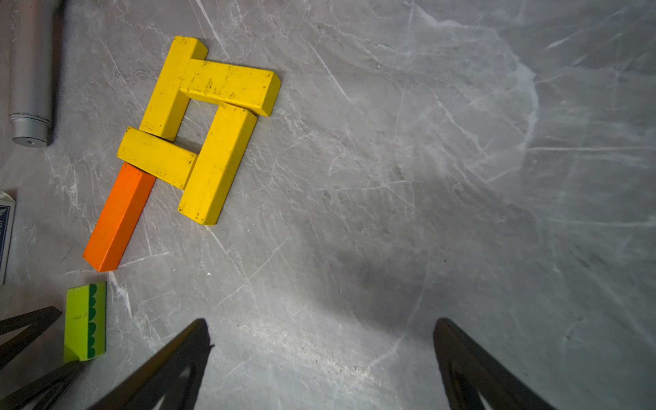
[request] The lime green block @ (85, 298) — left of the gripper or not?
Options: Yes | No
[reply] Yes
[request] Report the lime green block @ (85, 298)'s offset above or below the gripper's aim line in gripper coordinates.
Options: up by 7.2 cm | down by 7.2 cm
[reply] down by 7.2 cm
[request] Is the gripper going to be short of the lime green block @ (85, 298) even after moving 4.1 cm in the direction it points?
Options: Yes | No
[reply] Yes
